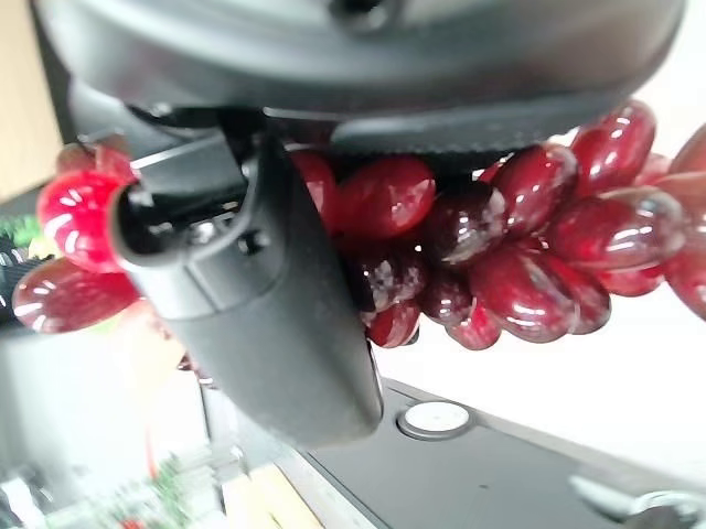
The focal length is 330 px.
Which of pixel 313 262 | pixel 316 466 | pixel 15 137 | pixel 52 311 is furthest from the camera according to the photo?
pixel 316 466

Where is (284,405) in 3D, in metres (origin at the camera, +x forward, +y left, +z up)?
(0.068, 0.014, -0.027)

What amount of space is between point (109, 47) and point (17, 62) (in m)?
0.236

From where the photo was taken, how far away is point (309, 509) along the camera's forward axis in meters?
0.756

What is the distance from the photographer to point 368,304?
8.0 centimetres

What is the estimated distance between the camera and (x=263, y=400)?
6.7 centimetres

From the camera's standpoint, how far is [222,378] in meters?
0.064

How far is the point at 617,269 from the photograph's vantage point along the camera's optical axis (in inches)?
3.35

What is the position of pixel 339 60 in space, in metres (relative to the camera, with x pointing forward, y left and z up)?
(0.042, 0.001, 0.027)

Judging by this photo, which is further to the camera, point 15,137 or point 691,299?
point 15,137

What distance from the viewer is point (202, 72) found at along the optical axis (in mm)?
42

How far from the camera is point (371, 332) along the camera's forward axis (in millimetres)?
100

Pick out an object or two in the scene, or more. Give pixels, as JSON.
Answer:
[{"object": "glossy red grapes", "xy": [485, 254]}]

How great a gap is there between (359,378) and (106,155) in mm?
84

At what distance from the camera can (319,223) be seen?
0.208 feet

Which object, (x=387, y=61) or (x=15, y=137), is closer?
(x=387, y=61)

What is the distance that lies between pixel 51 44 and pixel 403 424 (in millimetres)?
876

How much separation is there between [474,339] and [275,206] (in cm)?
7.7
